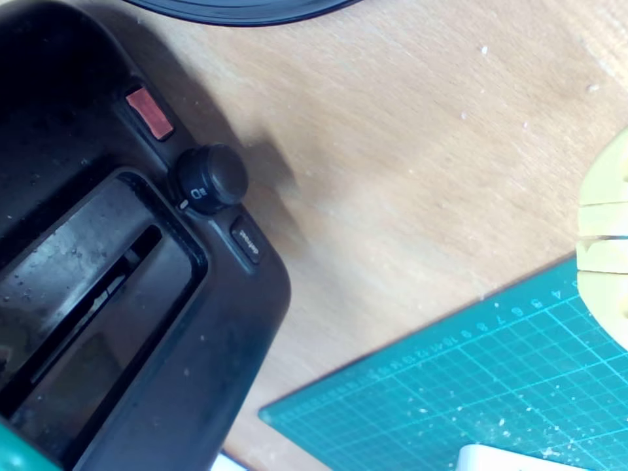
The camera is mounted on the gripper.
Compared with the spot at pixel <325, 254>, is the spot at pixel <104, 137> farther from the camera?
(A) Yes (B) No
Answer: B
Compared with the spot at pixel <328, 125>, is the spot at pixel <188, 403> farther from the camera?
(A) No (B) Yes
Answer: A
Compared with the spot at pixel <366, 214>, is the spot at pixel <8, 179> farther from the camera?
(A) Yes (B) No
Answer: B
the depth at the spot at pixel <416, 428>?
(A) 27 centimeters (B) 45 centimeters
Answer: B
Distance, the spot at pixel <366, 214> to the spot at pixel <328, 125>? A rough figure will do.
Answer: 7 centimeters
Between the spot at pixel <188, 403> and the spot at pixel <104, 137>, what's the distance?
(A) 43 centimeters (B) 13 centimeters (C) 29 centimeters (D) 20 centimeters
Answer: B
